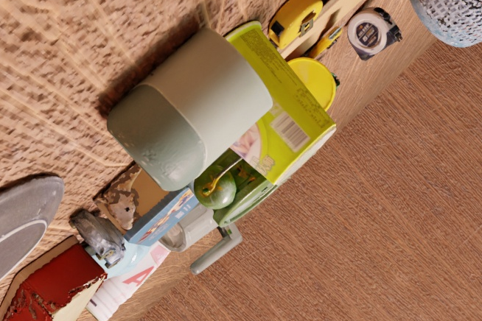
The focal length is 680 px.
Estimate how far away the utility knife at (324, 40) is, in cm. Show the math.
Edge pixels: (306, 56), (342, 26)
Actual span across the view: about 5.8 cm
Apparent span = sqrt((342 - 306)^2 + (56 - 26)^2) = 47 px
Depth = focal length * actual span / apparent span = 680 * 5.8 / 47 = 83.9 cm
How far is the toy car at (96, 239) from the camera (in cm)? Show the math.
Edge pixels: (79, 209), (121, 259)
Actual span across the view: about 7.1 cm
Apparent span = sqrt((121 - 79)^2 + (259 - 209)^2) = 65 px
Depth = focal length * actual span / apparent span = 680 * 7.1 / 65 = 74.3 cm
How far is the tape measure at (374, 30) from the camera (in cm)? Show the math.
Edge pixels: (350, 43), (392, 18)
Actual span across the view: about 7.0 cm
Apparent span = sqrt((392 - 350)^2 + (43 - 18)^2) = 49 px
Depth = focal length * actual span / apparent span = 680 * 7.0 / 49 = 97.1 cm
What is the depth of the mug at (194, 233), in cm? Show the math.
Edge pixels: (190, 271), (237, 228)
Actual span across the view: about 9.4 cm
Apparent span = sqrt((237 - 190)^2 + (271 - 228)^2) = 64 px
Depth = focal length * actual span / apparent span = 680 * 9.4 / 64 = 99.9 cm
